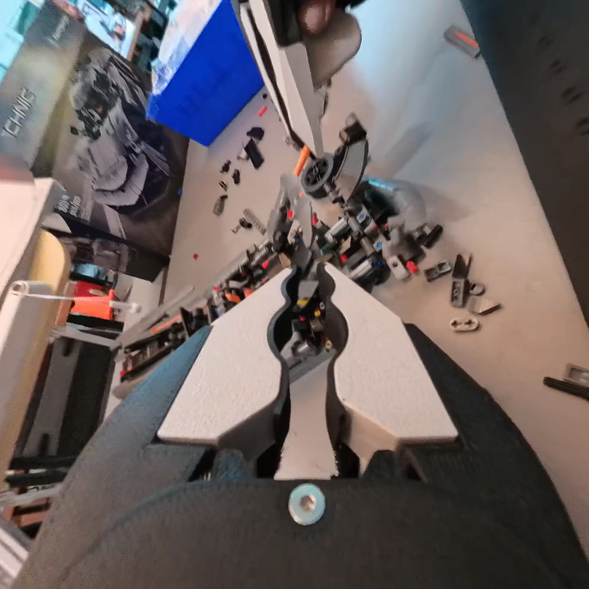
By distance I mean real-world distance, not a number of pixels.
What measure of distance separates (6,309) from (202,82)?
1.271 ft

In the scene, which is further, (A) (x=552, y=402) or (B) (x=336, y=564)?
(A) (x=552, y=402)

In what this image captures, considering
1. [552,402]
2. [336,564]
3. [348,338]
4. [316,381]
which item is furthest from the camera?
[316,381]

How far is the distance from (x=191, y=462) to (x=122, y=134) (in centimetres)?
63.8

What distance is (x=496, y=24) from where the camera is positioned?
0.624 feet

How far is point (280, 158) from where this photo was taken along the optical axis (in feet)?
1.212

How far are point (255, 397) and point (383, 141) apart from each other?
10.14 inches

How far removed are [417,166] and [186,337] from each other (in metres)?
0.231

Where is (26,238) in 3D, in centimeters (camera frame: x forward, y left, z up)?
(30.0, 25.6, 5.4)

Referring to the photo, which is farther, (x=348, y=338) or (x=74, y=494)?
(x=348, y=338)

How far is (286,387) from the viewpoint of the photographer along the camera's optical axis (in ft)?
0.253

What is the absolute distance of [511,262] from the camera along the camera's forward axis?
162mm

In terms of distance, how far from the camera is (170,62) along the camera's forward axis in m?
0.431

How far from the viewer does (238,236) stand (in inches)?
15.36

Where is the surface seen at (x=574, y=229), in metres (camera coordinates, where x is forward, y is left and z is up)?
(0.135, -0.135, 0.031)

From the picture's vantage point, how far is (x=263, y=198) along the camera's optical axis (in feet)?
1.220

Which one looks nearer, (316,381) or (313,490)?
(313,490)

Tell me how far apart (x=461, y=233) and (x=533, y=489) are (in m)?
0.168

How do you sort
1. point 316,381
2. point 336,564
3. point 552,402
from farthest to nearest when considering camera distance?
point 316,381 > point 552,402 > point 336,564

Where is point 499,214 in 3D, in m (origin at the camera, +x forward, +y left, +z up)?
(0.173, -0.124, 0.049)

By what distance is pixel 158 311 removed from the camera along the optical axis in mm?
296

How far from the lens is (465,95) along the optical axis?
21.1 cm

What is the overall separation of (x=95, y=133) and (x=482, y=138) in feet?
1.864
